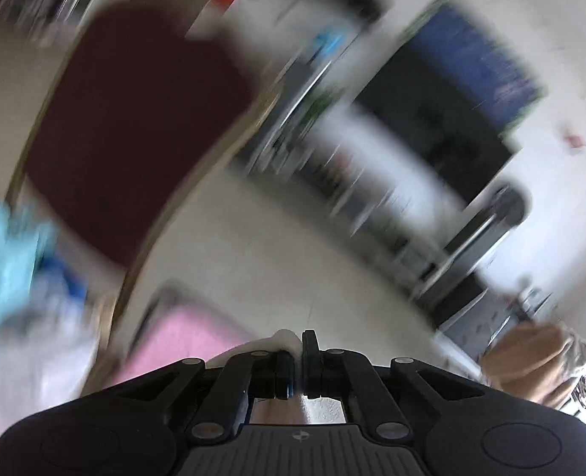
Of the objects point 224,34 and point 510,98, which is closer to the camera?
point 224,34

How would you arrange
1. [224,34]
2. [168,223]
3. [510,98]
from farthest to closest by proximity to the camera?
[510,98], [168,223], [224,34]

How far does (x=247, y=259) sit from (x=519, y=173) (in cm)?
220.0

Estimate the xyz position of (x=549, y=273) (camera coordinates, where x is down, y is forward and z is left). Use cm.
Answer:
(28.2, 227.2, -243.8)

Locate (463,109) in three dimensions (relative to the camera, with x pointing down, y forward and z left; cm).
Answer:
(-98.6, 198.5, -125.8)

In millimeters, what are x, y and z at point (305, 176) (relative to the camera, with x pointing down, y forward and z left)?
(-465, 2382, -96)

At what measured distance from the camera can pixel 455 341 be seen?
228.0 cm

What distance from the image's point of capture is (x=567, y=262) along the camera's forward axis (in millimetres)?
2184

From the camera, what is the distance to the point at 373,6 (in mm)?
1698

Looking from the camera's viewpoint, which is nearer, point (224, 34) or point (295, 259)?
point (224, 34)

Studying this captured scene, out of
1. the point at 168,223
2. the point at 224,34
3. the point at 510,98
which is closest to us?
the point at 224,34

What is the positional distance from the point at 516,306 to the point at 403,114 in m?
2.006

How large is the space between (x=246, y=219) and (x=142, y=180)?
145.1cm

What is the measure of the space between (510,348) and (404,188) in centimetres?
142.7

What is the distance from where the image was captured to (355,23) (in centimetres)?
186.1

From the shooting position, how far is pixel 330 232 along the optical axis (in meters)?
2.550

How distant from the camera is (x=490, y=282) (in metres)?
2.444

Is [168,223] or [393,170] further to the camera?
[393,170]

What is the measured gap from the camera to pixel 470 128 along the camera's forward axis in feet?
6.636

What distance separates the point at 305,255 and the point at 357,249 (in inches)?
28.23

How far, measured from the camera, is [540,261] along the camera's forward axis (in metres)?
2.255

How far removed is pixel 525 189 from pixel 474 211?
515 millimetres

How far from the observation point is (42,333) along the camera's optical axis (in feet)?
0.847
